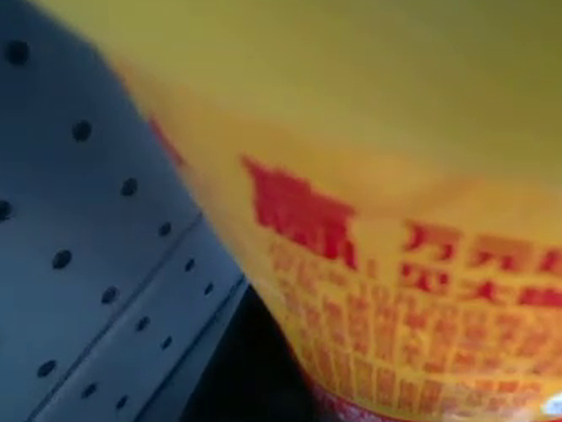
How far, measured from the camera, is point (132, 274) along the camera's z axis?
17.6 cm

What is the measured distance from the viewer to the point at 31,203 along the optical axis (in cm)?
13.5

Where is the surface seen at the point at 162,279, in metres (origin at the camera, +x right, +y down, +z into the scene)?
(-0.037, 0.023, 0.190)

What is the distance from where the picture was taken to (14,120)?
0.400 ft

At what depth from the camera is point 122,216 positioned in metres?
0.16

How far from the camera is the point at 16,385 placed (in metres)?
0.16

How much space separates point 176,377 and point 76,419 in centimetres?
4.6

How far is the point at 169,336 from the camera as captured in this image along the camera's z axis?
21.2cm

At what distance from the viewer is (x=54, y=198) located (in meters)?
0.14

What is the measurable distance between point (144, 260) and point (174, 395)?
71 mm

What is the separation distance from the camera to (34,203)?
0.444 ft

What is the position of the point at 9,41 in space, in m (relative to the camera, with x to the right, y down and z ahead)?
(-0.050, -0.032, 0.114)

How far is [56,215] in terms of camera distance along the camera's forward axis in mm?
142

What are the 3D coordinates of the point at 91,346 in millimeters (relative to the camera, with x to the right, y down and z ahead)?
(-56, 41, 177)
